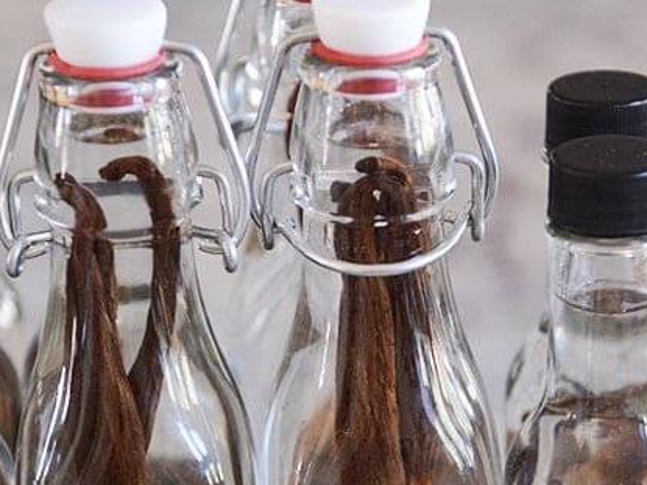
The black plastic bottle cap at 610,187 is at a depth of 61.5 centimetres.
